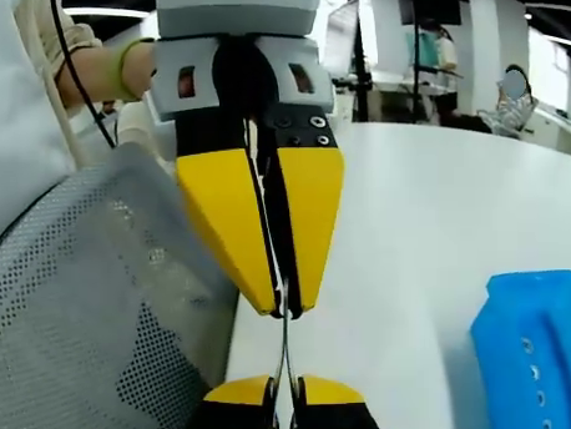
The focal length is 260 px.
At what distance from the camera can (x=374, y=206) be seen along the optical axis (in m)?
0.307

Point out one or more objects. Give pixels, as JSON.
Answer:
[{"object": "blue container", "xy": [547, 384]}]

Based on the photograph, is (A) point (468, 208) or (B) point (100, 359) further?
(A) point (468, 208)

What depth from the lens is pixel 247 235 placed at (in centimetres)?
6.5

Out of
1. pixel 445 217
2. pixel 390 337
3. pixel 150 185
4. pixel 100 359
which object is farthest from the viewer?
pixel 445 217

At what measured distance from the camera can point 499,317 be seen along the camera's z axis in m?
0.119

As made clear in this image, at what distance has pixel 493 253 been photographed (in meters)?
0.218

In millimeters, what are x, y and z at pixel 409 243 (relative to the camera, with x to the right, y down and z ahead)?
(126, 27, 246)

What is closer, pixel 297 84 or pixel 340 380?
pixel 297 84

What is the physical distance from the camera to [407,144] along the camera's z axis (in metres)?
0.492

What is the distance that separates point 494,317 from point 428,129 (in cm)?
60.0

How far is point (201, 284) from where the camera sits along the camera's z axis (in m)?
0.204

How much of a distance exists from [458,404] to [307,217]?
0.167 metres

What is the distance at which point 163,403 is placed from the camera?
14.4 centimetres

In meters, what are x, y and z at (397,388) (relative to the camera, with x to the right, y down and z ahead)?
(0.074, 0.110, 0.132)

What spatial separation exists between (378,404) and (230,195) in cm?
15.4

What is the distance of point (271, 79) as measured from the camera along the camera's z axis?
0.101m

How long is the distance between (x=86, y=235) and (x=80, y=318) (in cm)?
5.7
